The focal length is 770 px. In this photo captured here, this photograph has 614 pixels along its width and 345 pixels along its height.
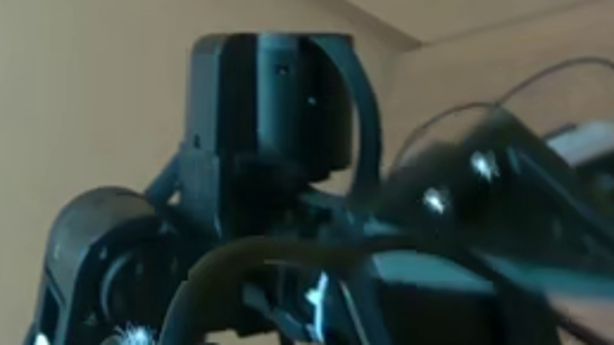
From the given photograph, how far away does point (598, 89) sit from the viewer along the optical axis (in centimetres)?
83.4

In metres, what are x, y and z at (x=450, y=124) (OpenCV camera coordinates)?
(0.176, -0.063, 1.015)

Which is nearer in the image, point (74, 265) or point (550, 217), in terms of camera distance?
point (550, 217)

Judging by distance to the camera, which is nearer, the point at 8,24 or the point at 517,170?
the point at 517,170

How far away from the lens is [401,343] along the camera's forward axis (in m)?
0.253

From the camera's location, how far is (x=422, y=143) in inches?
41.27

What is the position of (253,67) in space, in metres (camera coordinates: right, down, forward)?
(-0.022, -0.043, 0.313)

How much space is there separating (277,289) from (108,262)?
64 mm

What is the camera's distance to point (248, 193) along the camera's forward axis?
0.315 m

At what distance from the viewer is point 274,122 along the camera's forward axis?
31.3 centimetres

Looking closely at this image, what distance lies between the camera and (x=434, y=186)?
247mm

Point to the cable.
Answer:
(193,327)

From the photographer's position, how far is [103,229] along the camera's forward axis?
0.291 metres

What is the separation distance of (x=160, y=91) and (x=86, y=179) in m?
0.155

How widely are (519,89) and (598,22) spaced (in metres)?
0.111

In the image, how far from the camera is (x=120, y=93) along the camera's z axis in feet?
3.163

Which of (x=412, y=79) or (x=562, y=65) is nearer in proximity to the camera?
(x=562, y=65)

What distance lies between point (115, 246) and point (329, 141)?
97 mm
